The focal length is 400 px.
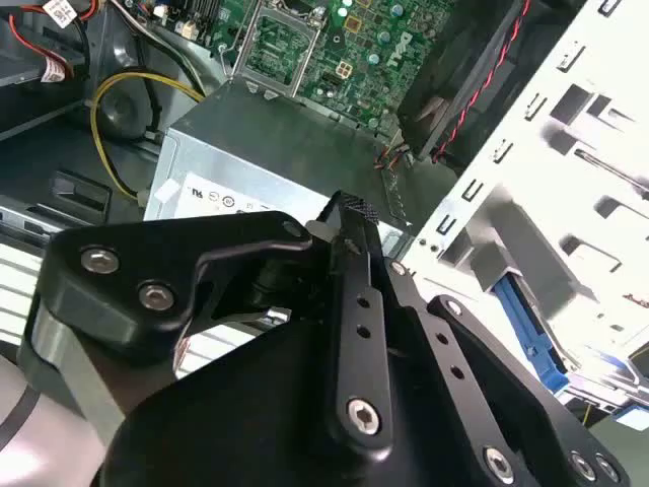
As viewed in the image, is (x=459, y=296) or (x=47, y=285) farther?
(x=459, y=296)

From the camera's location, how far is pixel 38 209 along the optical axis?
227mm

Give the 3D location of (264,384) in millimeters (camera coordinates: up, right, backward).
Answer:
(-25, -10, -71)

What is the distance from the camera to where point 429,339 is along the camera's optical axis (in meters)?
0.090

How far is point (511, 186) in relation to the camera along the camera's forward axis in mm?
368

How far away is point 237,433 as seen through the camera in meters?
0.060

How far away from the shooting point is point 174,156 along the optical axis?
0.680ft

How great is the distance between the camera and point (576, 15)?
15.2cm

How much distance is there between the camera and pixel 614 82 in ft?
1.066

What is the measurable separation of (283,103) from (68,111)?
0.168 m

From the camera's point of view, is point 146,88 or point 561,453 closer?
point 561,453

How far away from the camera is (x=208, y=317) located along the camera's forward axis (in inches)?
3.87

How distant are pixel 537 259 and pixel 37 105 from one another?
383 millimetres

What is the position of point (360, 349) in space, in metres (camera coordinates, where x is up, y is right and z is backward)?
(-0.021, 0.007, -0.078)

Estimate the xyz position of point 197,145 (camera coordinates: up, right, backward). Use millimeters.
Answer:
(49, -64, -204)

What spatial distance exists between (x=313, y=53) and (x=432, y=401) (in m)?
0.287

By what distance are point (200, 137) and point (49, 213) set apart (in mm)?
103

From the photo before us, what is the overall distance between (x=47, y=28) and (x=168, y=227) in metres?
0.317

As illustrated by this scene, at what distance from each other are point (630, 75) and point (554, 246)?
159 millimetres

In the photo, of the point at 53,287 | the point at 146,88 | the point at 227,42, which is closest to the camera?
the point at 53,287

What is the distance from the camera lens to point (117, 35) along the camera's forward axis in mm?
310

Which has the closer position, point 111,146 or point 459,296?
point 111,146

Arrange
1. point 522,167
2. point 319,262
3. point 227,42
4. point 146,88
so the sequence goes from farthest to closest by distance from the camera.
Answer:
1. point 522,167
2. point 146,88
3. point 227,42
4. point 319,262
